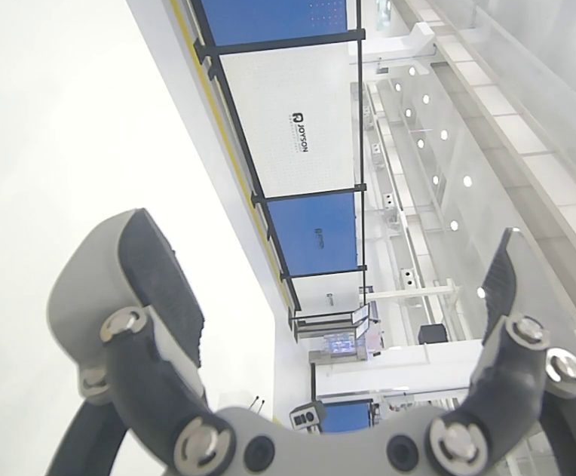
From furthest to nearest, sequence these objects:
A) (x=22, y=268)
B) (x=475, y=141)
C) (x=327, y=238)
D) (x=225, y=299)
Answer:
(x=475, y=141)
(x=327, y=238)
(x=225, y=299)
(x=22, y=268)

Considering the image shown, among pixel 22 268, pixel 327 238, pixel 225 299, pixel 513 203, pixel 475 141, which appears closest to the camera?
pixel 22 268

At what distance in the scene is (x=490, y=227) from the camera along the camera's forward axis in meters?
4.04

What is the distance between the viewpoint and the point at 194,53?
2222mm

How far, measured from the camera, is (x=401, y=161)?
5658 millimetres

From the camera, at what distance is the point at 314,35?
6.629ft

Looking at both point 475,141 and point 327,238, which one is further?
point 475,141

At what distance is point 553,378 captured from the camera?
0.07m

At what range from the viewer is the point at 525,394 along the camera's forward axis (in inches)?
2.64

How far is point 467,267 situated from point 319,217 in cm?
277.4

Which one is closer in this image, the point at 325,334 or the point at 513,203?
the point at 513,203

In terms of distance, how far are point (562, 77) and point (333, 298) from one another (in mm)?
3125

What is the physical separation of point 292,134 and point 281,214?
2.542ft

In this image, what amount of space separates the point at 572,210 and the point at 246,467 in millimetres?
3598

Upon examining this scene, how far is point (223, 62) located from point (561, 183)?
3.00 metres

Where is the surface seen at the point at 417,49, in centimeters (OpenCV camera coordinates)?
(176.7, -258.2, 443.7)

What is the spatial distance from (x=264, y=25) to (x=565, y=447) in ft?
7.92

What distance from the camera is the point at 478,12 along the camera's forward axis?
383.9 centimetres

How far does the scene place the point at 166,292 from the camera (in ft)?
0.34

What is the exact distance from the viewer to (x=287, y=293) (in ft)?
12.93

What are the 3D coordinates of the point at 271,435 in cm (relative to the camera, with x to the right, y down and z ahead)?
(-0.3, 3.5, 6.5)

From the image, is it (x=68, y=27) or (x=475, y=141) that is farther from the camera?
(x=475, y=141)

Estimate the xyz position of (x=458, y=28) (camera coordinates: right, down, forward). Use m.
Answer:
(2.289, -2.827, 4.273)
